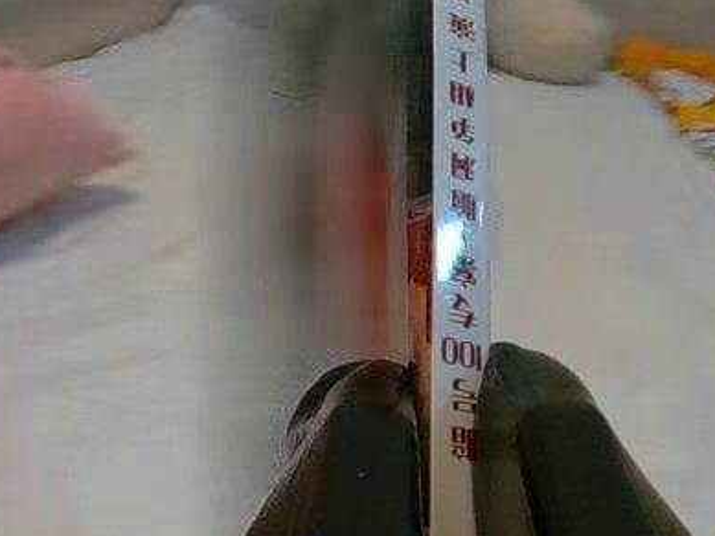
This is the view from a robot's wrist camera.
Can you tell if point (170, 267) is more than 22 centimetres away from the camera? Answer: Yes.
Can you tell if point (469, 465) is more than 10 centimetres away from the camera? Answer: No.
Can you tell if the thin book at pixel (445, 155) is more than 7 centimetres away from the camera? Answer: Yes.
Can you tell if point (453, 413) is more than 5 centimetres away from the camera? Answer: Yes.
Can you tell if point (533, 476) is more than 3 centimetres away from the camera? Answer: Yes.
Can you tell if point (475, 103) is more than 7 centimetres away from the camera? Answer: Yes.
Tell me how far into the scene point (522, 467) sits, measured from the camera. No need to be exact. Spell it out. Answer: Seven centimetres.
